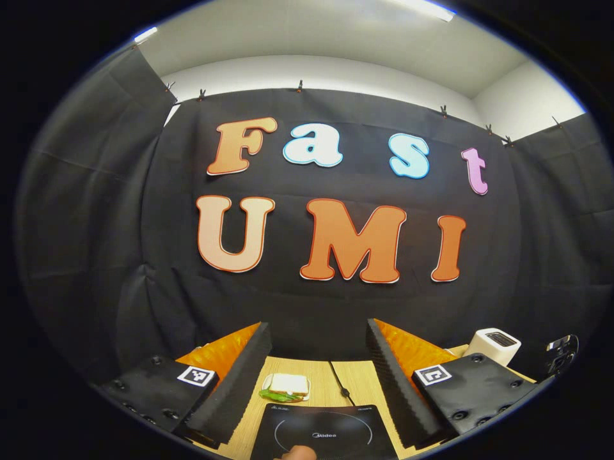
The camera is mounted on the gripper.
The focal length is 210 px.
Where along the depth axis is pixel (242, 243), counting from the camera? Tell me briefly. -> The z-distance from the camera to pixel (242, 243) is 662 millimetres.
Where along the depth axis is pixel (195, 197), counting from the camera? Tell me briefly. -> The z-distance from the camera to pixel (195, 197) is 696 millimetres.
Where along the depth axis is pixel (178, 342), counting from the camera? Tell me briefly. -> The z-distance from the camera to pixel (178, 342) is 598 millimetres.
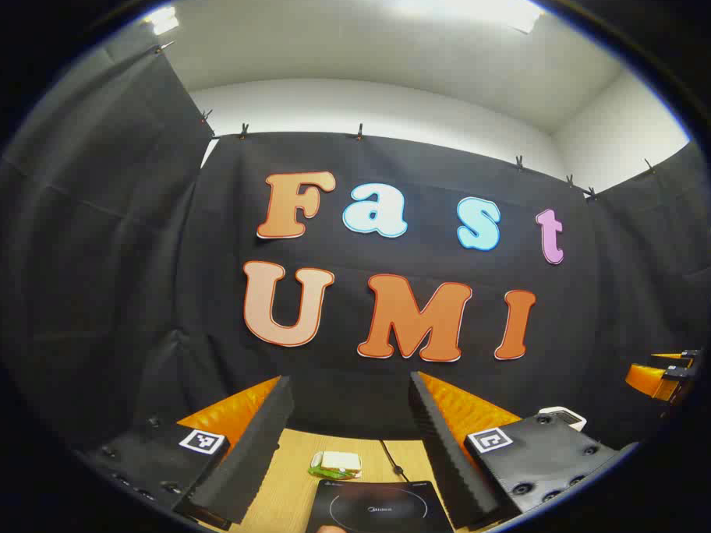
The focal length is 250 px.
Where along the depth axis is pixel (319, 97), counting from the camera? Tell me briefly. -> The z-distance from the camera to pixel (319, 97) is 1665 millimetres.
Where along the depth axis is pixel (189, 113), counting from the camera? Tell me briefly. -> The z-distance from the camera to pixel (189, 113) is 657 millimetres.
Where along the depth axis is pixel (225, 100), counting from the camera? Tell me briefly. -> The z-distance from the camera to pixel (225, 100) is 1657 millimetres.
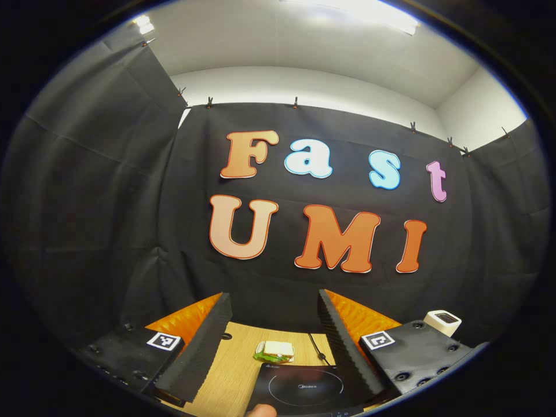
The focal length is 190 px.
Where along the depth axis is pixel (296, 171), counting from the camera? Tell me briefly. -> The z-distance from the camera to pixel (296, 171) is 824 millimetres.
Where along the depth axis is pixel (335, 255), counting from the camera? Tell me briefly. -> The z-distance from the camera to pixel (335, 255) is 707 millimetres.
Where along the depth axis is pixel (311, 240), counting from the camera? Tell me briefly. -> The z-distance from the camera to pixel (311, 240) is 728 millimetres.
